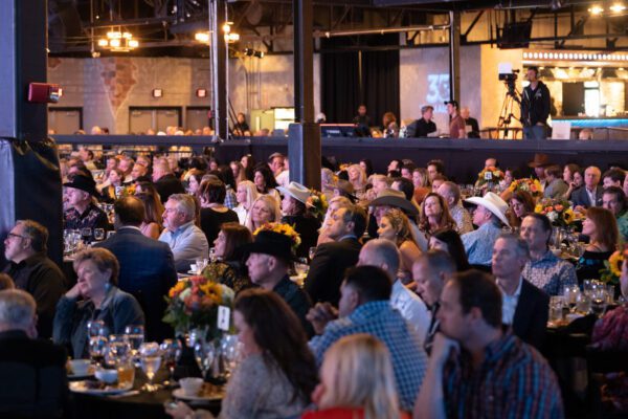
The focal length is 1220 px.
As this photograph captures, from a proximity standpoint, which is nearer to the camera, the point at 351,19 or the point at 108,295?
the point at 108,295

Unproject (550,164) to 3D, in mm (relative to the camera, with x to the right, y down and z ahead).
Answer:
(3175, -598, 16469)

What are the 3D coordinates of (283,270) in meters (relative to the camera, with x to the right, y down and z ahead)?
(-0.17, 0.33, 6.64)

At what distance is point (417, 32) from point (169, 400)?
24192mm

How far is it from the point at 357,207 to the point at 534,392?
4.45m

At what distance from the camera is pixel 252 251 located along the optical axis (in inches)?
262

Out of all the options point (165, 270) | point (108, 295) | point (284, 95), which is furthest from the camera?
point (284, 95)

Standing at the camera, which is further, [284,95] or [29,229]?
[284,95]

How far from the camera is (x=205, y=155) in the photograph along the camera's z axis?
69.3 feet

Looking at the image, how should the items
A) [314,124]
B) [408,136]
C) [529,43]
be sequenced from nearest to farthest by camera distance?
[314,124], [408,136], [529,43]

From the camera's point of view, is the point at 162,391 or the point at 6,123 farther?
the point at 6,123

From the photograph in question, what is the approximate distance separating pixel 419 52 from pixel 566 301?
21.8 m

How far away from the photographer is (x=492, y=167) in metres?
16.2

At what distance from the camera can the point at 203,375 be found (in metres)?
5.67

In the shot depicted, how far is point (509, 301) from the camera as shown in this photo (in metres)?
6.61

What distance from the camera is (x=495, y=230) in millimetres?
9336

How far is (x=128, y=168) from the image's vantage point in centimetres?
1838

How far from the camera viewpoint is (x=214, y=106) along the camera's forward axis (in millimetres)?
20469

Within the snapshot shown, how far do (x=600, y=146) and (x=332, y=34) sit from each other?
10.1 meters

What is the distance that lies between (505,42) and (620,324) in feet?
64.5

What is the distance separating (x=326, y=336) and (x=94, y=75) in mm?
27941

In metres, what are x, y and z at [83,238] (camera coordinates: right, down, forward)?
(-2.11, 0.26, 11.18)

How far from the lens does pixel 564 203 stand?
439 inches
